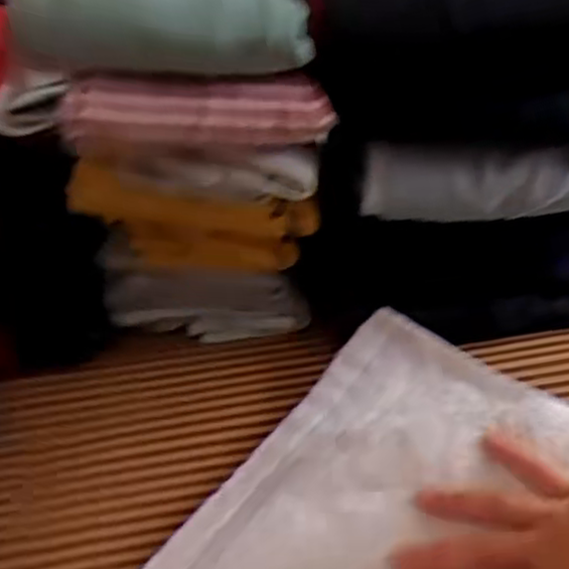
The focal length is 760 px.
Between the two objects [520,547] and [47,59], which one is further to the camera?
[47,59]

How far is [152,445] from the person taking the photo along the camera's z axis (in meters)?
0.513

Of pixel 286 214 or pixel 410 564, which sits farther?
pixel 286 214

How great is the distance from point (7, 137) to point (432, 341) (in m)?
0.435

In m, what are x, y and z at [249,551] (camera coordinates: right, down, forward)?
(-0.019, 0.147, 0.426)

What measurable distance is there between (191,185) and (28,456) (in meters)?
0.214

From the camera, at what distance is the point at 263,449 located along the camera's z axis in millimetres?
480

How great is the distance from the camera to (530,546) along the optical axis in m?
0.396

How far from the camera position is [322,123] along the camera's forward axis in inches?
17.46

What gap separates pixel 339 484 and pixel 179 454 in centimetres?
11.6

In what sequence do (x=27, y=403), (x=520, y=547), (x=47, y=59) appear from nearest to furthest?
(x=520, y=547) → (x=47, y=59) → (x=27, y=403)

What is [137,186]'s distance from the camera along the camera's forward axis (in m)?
0.490

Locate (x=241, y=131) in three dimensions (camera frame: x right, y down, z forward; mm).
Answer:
(-25, -89, 441)

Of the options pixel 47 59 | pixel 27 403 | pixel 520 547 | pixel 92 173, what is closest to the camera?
pixel 520 547

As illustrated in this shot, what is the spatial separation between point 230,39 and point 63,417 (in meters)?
0.284

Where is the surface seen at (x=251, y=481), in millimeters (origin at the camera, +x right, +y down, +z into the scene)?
(-20, 119, 464)

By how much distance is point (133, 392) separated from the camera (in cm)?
55.0

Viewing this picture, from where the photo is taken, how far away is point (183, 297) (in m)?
0.553

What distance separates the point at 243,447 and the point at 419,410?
4.64 inches

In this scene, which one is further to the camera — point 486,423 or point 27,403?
point 27,403

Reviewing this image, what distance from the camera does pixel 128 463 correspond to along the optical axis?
0.508m

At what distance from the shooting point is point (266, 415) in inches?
20.54

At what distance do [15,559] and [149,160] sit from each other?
252 mm
